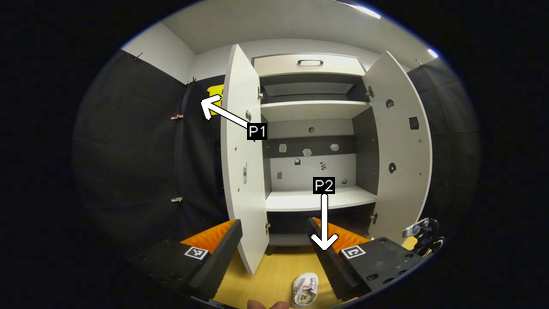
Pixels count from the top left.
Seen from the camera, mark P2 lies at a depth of 83 millimetres.
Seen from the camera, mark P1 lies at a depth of 922 millimetres.
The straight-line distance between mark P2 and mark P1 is 1183 millimetres.
